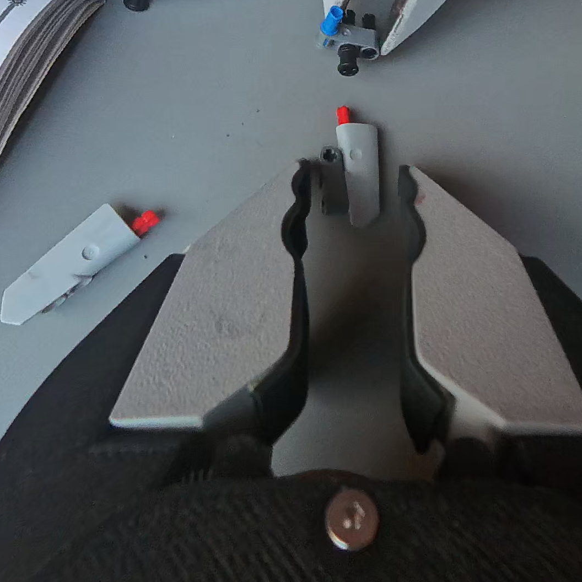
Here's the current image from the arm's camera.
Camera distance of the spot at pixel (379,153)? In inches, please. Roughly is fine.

Approximately 6 in.

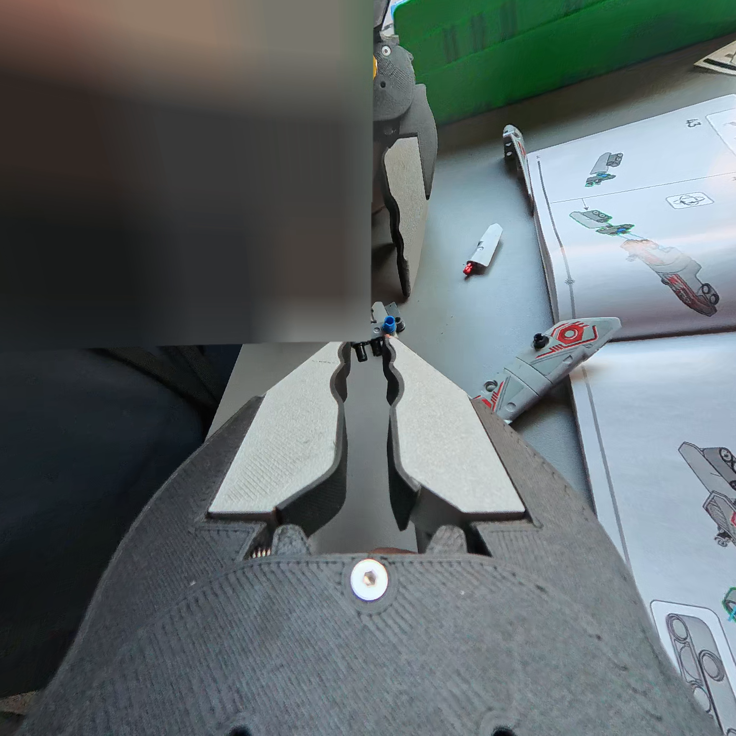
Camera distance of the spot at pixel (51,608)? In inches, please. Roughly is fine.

Approximately 8 in.

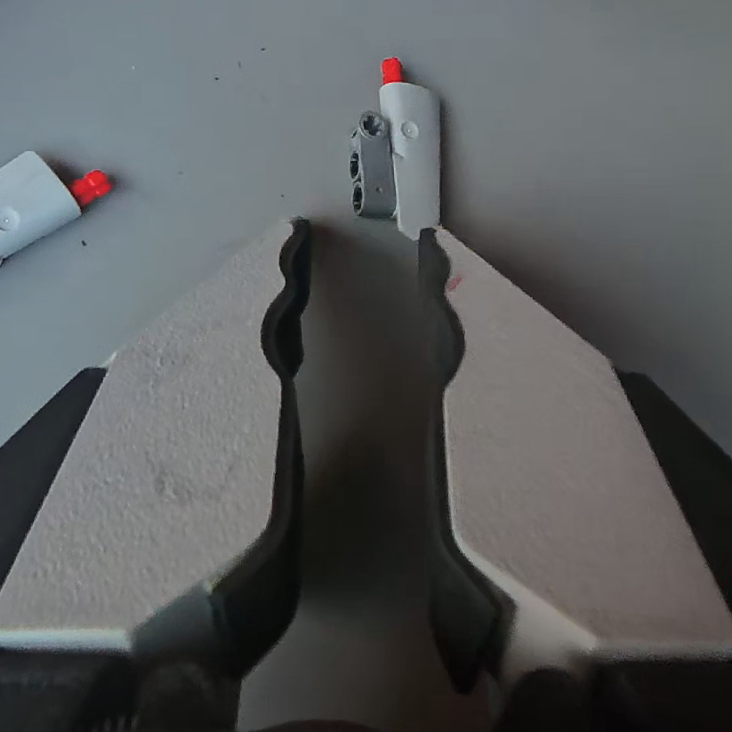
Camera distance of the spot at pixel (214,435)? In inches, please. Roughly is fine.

Approximately 3 in.

